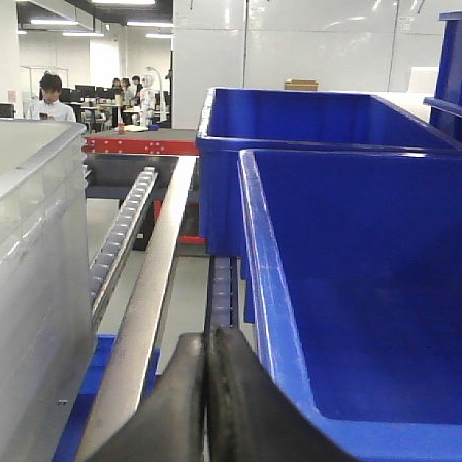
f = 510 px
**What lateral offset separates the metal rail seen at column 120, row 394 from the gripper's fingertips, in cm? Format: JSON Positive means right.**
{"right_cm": -6.6}

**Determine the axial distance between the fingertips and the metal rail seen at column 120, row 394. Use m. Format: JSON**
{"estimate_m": 0.218}

